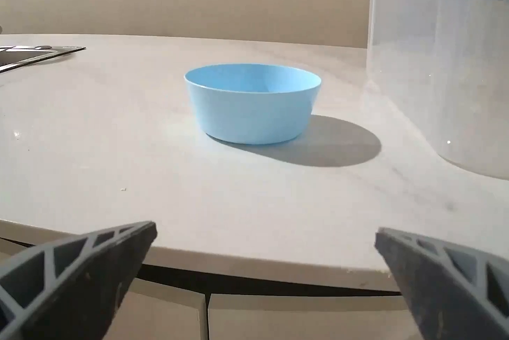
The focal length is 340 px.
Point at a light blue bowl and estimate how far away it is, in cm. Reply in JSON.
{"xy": [245, 102], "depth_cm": 24.6}
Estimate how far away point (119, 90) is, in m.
0.411
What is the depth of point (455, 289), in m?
0.071
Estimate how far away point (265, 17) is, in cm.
113.3
